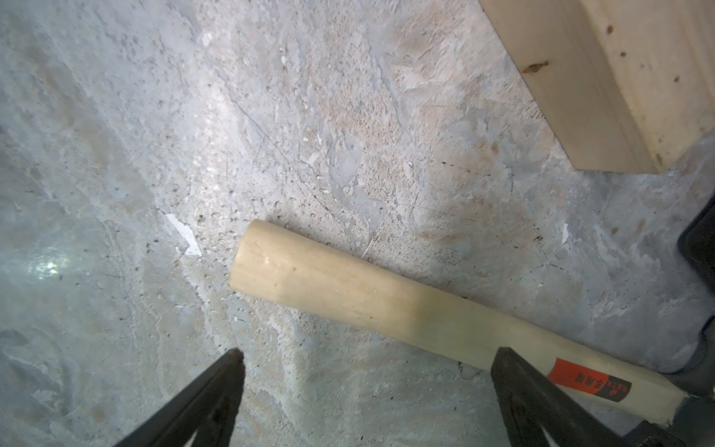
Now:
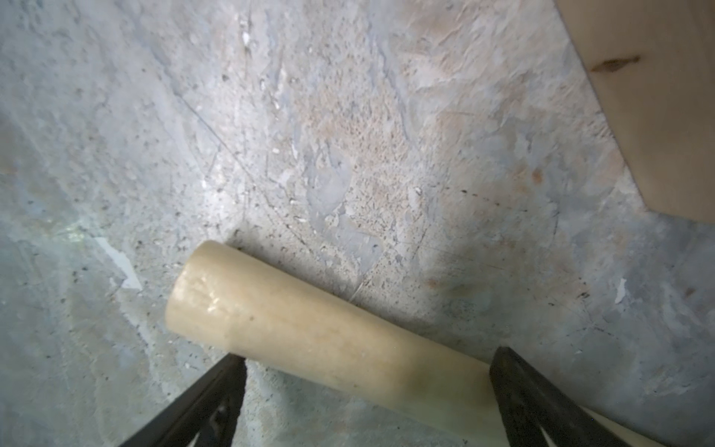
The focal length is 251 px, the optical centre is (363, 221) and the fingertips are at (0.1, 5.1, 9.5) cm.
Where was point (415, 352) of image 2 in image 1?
[415, 289]
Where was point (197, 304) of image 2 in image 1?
[254, 261]
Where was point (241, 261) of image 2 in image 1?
[282, 230]
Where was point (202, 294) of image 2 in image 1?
[258, 254]
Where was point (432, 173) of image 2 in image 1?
[419, 150]
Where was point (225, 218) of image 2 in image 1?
[267, 192]
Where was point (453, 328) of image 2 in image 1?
[443, 271]
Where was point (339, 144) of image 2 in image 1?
[352, 132]
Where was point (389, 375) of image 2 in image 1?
[396, 306]
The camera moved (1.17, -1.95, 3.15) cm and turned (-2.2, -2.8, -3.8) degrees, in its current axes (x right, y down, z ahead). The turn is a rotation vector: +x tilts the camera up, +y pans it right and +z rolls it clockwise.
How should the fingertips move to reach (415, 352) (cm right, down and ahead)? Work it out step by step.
In image 1: (415, 289)
Lens distortion: small
With the camera's turn undone = (415, 289) rotated by (2.2, 2.8, 3.8) degrees = (423, 283)
Parallax in y = 283 - 352 = -69 px
Pixels from centre = 283 - 221 = 62 px
Depth = (focal length · move down - pixels from centre · move ahead) / parallax = (251 · (-1.95) - 62 · 3.15) / (-69) = (-489.45 - 195.3) / (-69) = -684.75 / (-69) = 9.9 cm
Right of the camera ≈ 2.1 cm
Down from the camera ≈ 4.8 cm
Offset = (right, down, depth) - fingertips = (2.1, 4.8, 9.9) - (0.1, 5.1, 9.5) = (2.0, -0.3, 0.4) cm
Is that point where the fingertips would close? yes
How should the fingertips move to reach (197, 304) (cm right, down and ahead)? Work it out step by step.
In image 1: (254, 261)
Lens distortion: small
With the camera's turn undone = (254, 261) rotated by (2.2, 2.8, 3.8) degrees = (267, 244)
Parallax in x = 267 - 197 = 70 px
Pixels from centre = 267 - 363 = -96 px
Depth = (focal length · move right - pixels from centre · move ahead) / parallax = (251 · 1.17 - (-96) · 3.15) / 70 = (293.67 - (-302.4)) / 70 = 596.07 / 70 = 8.5 cm
Right of the camera ≈ -5.7 cm
Down from the camera ≈ 2.6 cm
Offset = (right, down, depth) - fingertips = (-5.7, 2.6, 8.5) - (0.1, 5.1, 9.5) = (-5.8, -2.5, -1.0) cm
Is that point where the fingertips would close? no
